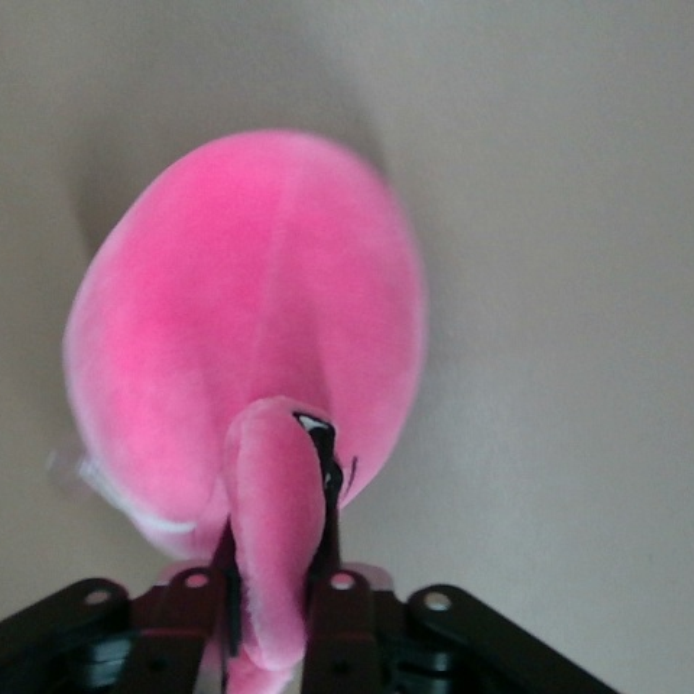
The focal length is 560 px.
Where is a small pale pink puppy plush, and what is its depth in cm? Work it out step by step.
Pixel: (250, 297)
Opposite edges: (69, 325), (384, 461)
Apparent span = sqrt((384 - 69)^2 + (461 - 325)^2) = 343 px
Real span: about 11.5 cm
Depth = focal length * real span / apparent span = 560 * 11.5 / 343 = 18.8 cm
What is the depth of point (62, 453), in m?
0.361
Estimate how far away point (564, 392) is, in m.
0.309
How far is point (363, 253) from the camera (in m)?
0.188
